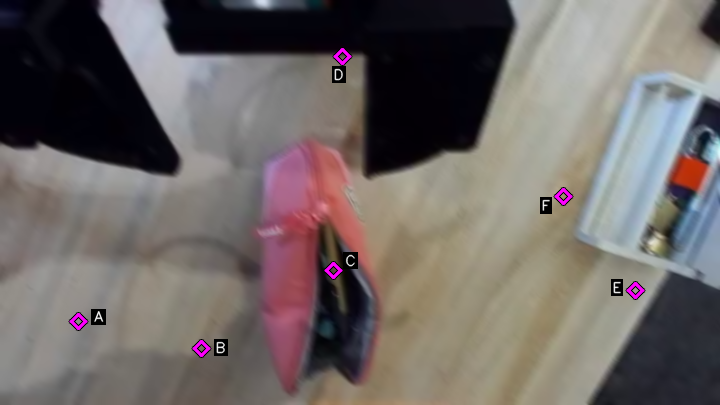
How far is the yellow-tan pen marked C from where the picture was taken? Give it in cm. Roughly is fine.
39
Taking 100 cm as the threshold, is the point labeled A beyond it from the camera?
No
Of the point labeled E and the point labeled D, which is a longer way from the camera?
point labeled E
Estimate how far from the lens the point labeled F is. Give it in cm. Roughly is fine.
45
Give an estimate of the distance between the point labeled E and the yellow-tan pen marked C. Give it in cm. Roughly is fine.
36
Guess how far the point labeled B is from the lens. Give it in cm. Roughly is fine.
44
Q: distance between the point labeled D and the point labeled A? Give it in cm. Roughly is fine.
38
